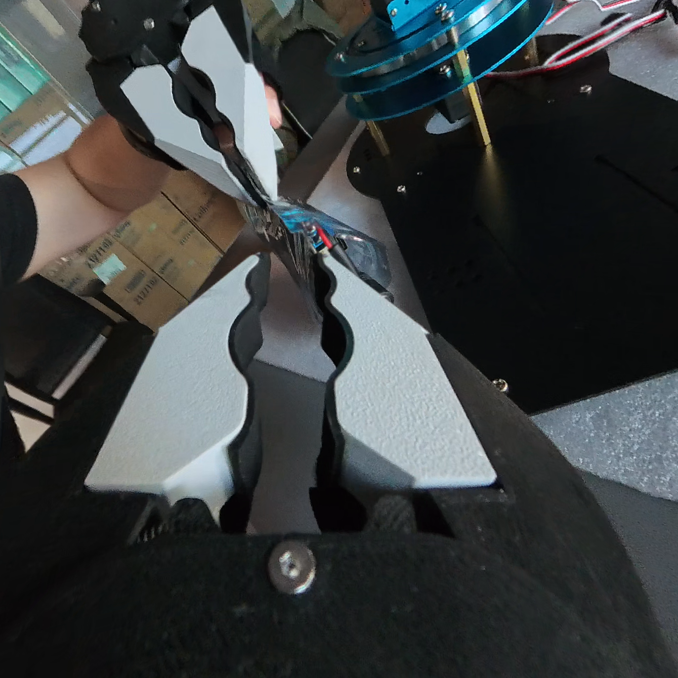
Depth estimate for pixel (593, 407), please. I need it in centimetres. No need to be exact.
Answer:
14 centimetres.
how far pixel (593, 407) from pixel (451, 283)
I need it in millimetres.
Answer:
70 millimetres.
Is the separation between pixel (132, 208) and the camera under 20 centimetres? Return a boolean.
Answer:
False
